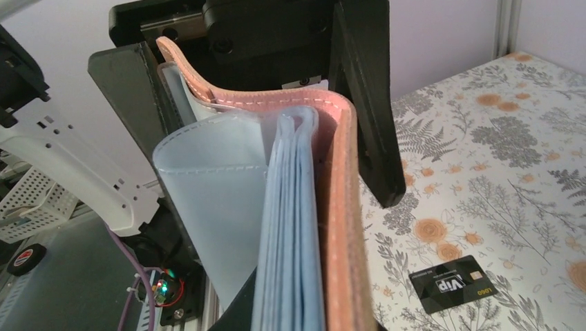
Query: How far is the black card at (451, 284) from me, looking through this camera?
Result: 36.4 cm
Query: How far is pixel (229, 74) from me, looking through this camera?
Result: 13.2 cm
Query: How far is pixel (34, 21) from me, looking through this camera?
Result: 52.8 cm
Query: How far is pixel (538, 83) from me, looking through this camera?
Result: 55.9 cm
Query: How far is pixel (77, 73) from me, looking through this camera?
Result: 59.0 cm
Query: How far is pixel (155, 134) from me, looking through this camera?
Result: 9.7 cm
